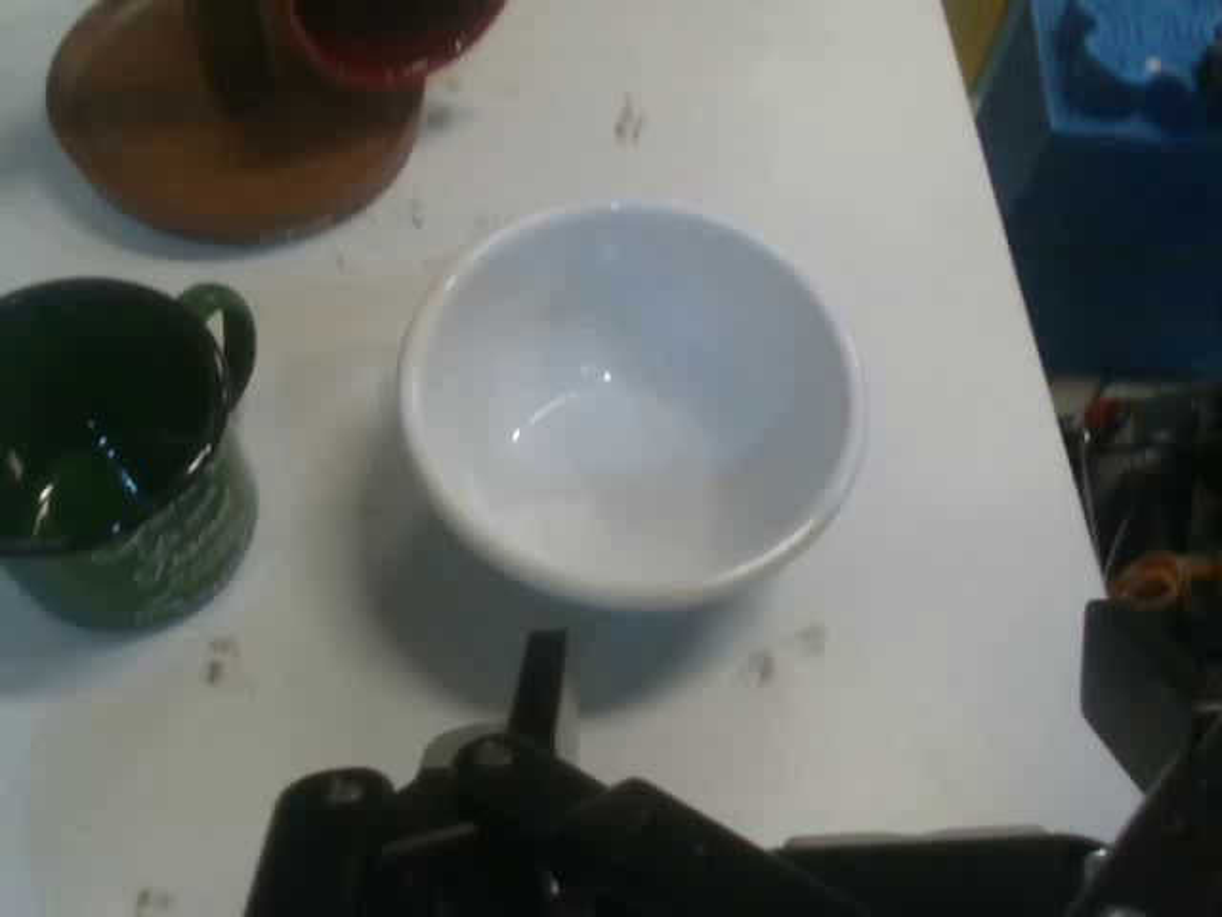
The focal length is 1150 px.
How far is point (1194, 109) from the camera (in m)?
0.839
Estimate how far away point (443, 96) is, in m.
0.504
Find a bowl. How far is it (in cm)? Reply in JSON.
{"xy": [629, 402], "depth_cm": 41.1}
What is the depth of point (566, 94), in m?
0.510
